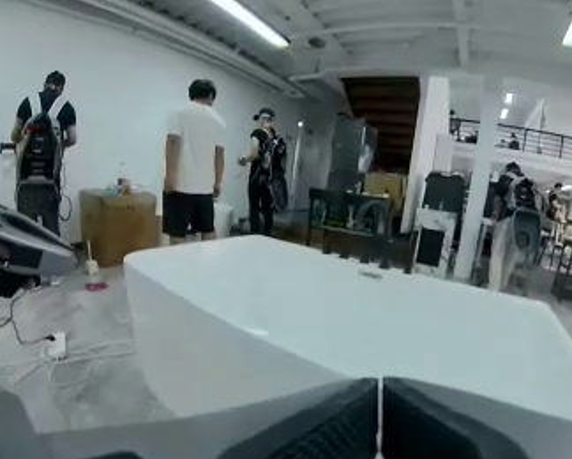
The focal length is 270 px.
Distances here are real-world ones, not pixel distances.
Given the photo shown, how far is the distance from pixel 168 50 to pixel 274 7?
141.1 cm

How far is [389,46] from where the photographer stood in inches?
111.08

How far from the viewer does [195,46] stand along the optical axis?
118.14 inches

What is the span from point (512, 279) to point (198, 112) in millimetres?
3581

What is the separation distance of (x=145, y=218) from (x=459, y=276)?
134.33 inches

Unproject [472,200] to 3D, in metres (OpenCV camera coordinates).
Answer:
(2.053, -0.365, 2.492)

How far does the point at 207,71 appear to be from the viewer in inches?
140.03

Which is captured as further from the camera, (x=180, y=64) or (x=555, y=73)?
(x=180, y=64)

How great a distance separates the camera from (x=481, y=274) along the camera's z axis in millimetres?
2460

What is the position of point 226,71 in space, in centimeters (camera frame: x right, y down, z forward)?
(-96.1, -223.5, 375.3)

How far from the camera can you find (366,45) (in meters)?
2.96

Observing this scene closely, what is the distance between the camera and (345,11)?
2.38 meters

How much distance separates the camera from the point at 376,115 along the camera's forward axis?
13.273 feet

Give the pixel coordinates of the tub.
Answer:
(348, 320)

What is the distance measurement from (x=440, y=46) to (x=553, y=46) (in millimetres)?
1284

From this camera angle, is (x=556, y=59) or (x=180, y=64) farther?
(x=180, y=64)

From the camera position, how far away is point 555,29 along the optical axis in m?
1.27
